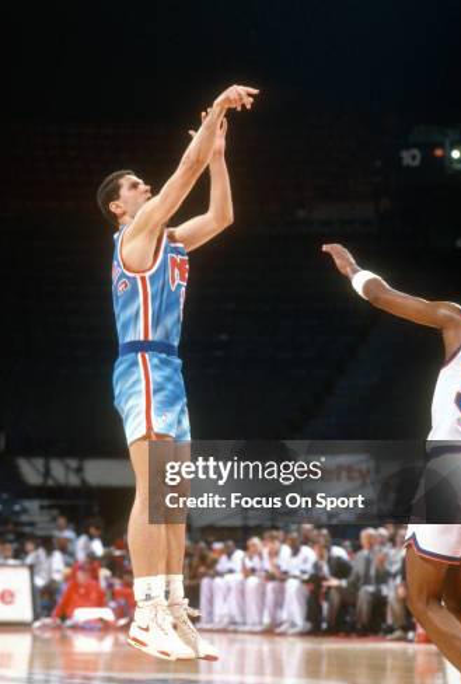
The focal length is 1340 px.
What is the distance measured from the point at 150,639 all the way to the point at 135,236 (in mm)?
1592

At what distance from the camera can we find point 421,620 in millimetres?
6458

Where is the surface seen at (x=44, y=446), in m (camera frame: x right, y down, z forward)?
(-3.44, 1.93, 24.71)

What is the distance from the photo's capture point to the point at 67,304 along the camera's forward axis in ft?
86.7

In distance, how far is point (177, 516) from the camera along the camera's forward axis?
5.37m

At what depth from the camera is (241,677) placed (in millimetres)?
10977

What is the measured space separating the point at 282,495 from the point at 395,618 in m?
12.4

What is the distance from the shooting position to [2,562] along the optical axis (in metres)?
19.5

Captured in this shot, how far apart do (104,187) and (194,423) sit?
19.2 m

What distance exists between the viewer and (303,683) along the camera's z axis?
34.5 ft

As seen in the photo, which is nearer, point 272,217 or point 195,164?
point 195,164

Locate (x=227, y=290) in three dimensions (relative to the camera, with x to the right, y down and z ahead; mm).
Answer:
(-57, -1033, 27047)

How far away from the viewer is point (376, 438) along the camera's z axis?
23.2 metres

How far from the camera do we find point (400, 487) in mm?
15213

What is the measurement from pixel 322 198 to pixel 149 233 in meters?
23.3

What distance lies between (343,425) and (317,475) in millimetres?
17295

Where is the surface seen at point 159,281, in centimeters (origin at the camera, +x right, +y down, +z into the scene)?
(-29, -25, 542)

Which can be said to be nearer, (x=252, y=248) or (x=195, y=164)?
(x=195, y=164)

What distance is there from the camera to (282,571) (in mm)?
19379

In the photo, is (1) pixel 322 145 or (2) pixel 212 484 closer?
(2) pixel 212 484

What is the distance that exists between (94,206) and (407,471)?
13999 mm
